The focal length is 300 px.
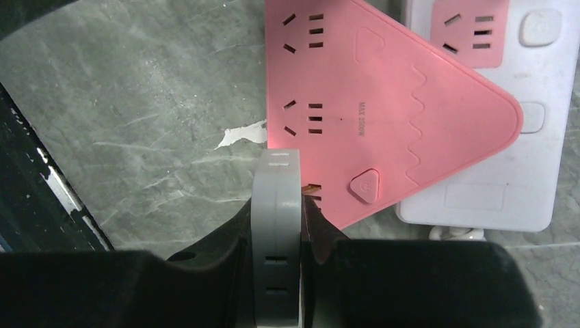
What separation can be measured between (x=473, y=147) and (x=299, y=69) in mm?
87

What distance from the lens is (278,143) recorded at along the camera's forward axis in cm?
15.9

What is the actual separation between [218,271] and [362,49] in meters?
0.11

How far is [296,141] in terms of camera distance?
0.15 metres

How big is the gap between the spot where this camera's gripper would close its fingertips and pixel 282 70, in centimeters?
6.5

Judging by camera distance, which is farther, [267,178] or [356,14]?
[356,14]

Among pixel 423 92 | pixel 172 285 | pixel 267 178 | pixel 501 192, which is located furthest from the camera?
pixel 501 192

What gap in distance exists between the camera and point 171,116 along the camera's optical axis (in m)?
0.19

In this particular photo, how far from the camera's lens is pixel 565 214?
7.90 inches

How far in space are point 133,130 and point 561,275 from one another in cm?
31.2

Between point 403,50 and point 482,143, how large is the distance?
0.173 ft

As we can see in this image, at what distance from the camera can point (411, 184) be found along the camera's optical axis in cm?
14.0

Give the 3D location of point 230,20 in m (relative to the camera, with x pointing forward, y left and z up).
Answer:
(0.178, 0.039, 0.086)

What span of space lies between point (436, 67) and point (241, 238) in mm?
106

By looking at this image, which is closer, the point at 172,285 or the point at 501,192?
the point at 172,285

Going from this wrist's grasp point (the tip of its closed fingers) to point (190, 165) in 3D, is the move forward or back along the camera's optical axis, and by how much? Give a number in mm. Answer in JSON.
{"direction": "forward", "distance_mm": 46}

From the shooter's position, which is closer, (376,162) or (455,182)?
(376,162)

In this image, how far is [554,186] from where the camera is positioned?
0.16 meters

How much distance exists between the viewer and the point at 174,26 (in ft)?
0.59

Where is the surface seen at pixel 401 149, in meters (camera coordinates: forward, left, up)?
(0.138, -0.049, 0.006)

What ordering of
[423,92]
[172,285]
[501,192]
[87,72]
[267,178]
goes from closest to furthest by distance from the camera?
[172,285]
[267,178]
[423,92]
[501,192]
[87,72]

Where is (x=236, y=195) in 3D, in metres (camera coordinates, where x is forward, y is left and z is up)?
(0.199, 0.040, -0.022)

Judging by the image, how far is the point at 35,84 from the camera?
18.6cm

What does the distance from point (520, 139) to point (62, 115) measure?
275mm

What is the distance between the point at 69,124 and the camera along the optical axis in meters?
0.19

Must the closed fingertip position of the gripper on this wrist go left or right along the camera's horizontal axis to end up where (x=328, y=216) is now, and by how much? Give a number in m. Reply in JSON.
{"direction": "right", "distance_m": 0.023}

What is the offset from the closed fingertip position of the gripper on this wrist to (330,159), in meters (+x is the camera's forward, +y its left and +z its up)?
(0.001, -0.023, 0.020)
